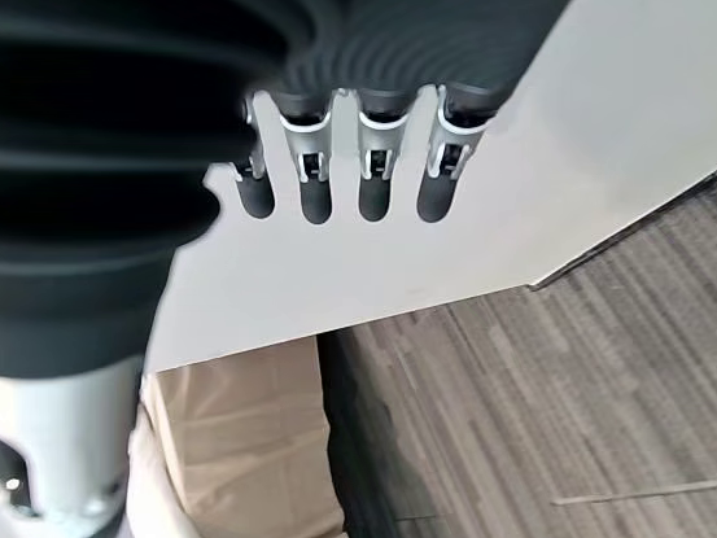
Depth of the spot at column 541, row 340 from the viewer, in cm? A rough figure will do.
77
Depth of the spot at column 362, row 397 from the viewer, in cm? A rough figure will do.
120
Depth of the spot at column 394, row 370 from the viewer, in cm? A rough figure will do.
107
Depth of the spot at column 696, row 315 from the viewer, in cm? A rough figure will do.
60
